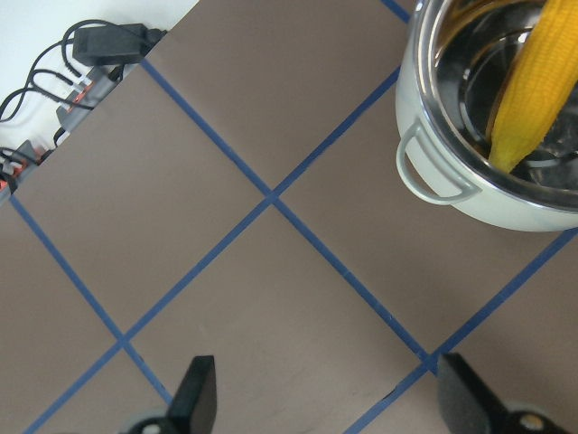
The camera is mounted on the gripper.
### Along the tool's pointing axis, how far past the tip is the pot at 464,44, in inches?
Roughly 9.8 in ahead of the tips.

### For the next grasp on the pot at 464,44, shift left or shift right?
Right for the pot at 464,44.

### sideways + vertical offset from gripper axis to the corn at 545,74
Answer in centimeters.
Shift 19.3 cm right and 15.5 cm up.

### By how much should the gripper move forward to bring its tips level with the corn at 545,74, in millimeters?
Still 194 mm.

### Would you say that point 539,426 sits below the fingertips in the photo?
Yes.

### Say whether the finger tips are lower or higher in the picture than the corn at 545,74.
The finger tips are lower in the picture.

